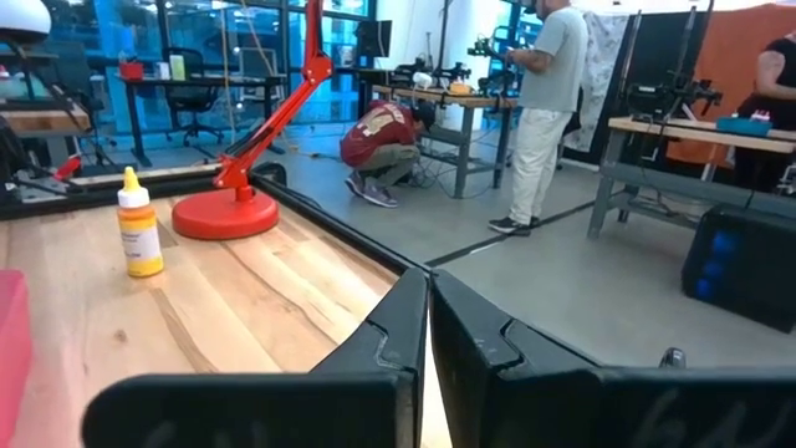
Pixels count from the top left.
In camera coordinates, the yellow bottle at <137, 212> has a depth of 42 cm.
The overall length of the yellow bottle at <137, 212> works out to 12 cm.
